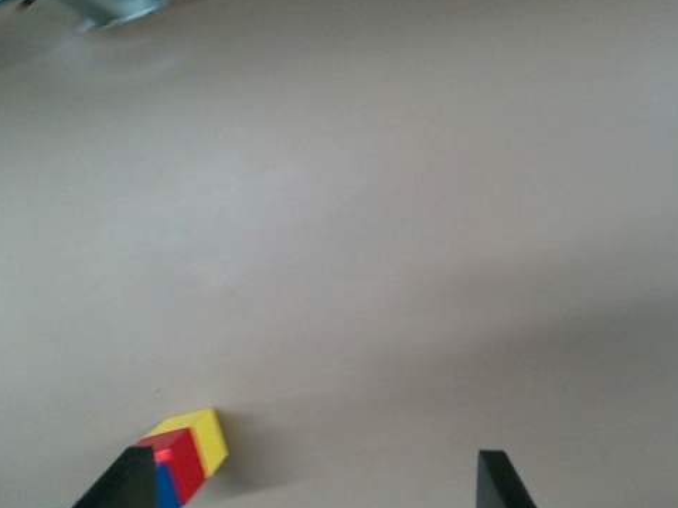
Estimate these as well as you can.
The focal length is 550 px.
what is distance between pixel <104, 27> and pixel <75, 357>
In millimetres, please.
311
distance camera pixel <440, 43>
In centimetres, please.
47
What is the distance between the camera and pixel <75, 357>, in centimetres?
54
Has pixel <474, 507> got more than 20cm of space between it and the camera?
Yes.
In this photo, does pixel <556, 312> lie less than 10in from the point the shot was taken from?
No.
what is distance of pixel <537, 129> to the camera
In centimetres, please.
46
